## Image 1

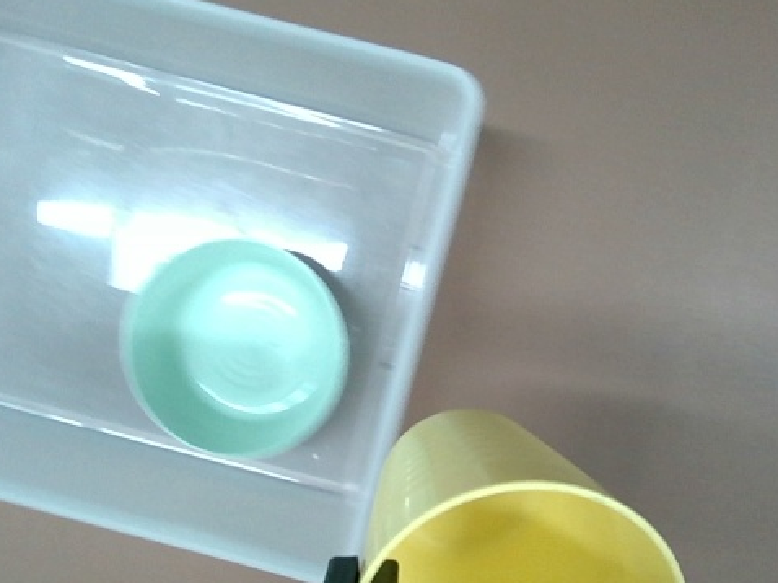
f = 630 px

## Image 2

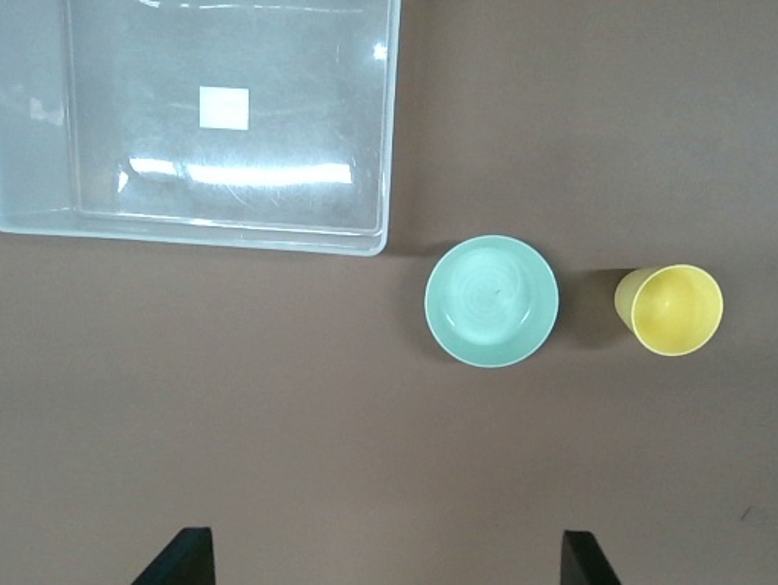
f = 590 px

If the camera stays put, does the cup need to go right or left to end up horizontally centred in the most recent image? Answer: left
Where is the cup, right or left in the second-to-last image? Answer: left
